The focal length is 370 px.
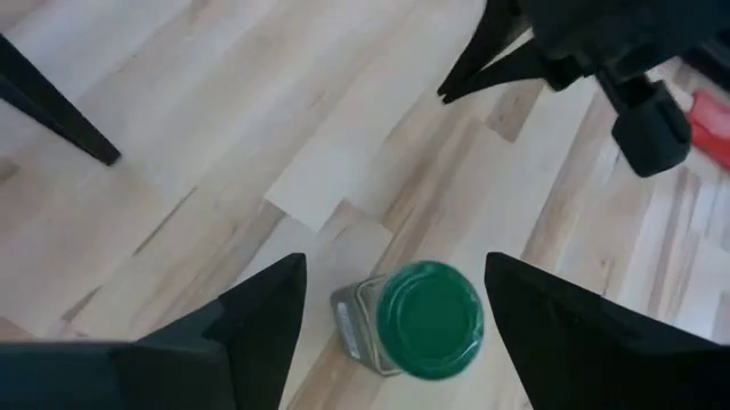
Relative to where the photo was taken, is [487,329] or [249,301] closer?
[249,301]

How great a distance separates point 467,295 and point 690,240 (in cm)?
31.3

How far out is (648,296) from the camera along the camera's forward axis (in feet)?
0.984

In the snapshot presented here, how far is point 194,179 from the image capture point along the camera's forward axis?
0.235 m

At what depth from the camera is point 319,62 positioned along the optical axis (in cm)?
28.1

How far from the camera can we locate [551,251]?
28.8 cm

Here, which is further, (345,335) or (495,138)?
(495,138)

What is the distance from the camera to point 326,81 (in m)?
0.278

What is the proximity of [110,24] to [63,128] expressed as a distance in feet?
0.385

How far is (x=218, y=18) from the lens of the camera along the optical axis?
0.884 ft

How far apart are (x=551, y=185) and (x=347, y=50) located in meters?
0.199

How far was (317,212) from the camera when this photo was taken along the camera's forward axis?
9.83 inches

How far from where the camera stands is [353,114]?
276 millimetres

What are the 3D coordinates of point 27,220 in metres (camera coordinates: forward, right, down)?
(0.207, -0.192, 0.007)

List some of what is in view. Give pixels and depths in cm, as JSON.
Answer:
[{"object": "green lid", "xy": [431, 319], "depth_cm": 13.6}]

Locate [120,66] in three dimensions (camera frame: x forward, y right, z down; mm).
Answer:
(242, -164, -94)

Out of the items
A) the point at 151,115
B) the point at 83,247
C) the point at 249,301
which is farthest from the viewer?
the point at 151,115
